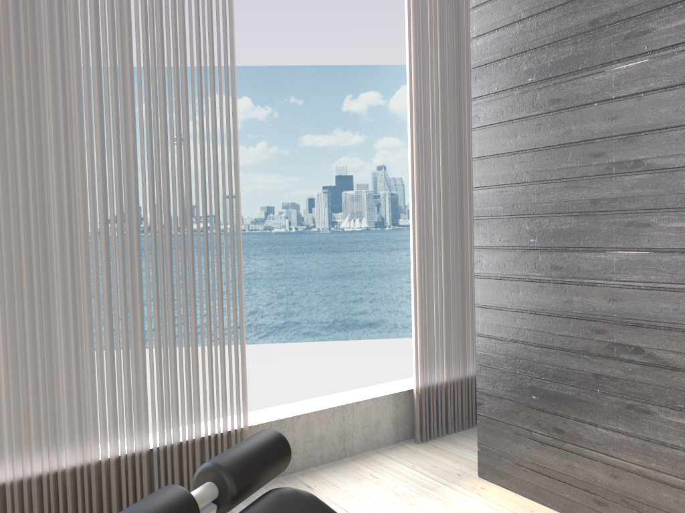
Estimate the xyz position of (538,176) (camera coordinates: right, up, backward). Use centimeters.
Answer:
(75, 31, -227)

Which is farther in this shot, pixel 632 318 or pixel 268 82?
pixel 268 82

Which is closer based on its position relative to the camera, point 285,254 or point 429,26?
point 429,26

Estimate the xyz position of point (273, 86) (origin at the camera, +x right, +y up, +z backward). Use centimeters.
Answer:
(-364, 894, -3116)

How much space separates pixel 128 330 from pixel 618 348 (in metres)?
1.76

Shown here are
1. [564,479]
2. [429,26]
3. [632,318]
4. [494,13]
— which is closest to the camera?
[632,318]

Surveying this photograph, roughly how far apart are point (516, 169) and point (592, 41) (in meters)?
0.53

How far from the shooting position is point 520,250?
235 centimetres

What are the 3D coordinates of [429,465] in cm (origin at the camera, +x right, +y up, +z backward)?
(40, -97, -274)

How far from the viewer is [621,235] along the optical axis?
6.57 feet

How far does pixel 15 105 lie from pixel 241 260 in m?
0.98

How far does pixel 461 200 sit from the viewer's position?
3159mm

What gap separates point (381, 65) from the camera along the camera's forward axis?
31.5 meters

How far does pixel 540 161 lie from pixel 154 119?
147 cm

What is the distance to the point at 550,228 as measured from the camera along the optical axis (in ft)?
7.33

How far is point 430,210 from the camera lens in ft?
9.94

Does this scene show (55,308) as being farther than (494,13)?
No

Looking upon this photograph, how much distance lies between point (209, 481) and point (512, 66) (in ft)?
6.59

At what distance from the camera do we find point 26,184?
2.03 metres

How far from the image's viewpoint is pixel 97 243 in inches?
85.1

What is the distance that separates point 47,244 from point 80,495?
0.90m

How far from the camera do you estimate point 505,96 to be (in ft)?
7.81

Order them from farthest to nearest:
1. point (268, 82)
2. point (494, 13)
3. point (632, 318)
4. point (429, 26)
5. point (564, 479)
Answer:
point (268, 82) > point (429, 26) > point (494, 13) > point (564, 479) > point (632, 318)
